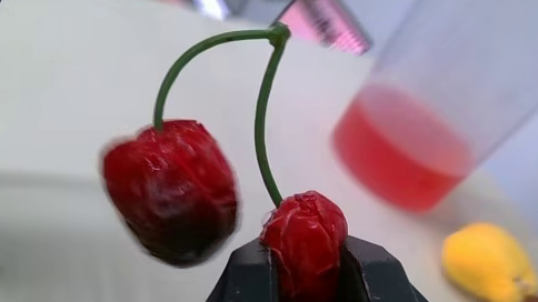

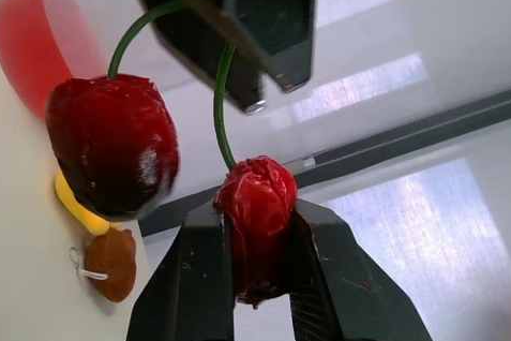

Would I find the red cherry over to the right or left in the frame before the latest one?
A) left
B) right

A)

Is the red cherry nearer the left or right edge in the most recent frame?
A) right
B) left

B)

